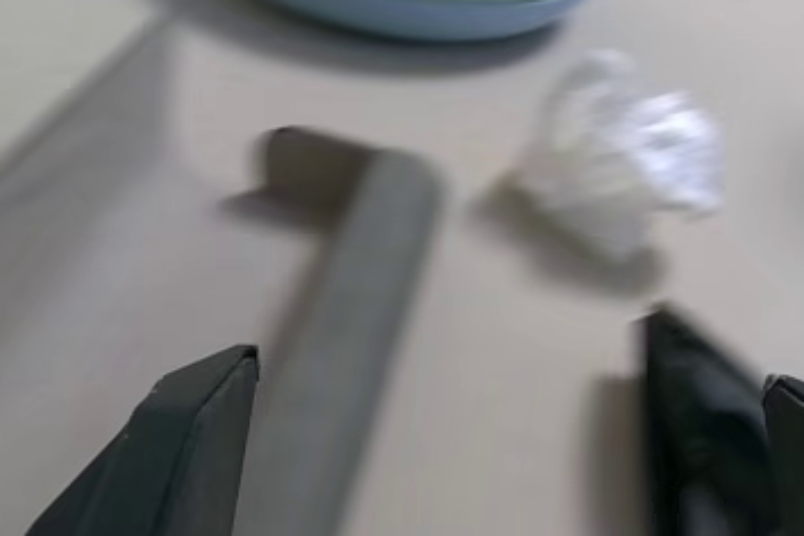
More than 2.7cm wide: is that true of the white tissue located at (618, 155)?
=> Yes
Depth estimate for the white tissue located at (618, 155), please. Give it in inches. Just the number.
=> 10.7
